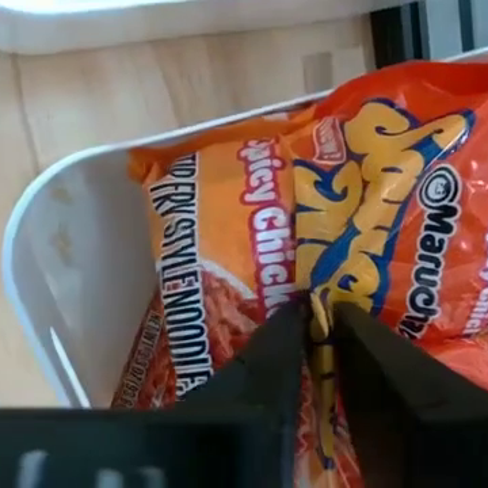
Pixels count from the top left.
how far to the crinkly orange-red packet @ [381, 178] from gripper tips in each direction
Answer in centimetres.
The fingertips need to go 1.4 cm right, 3.3 cm up and 1.2 cm forward.
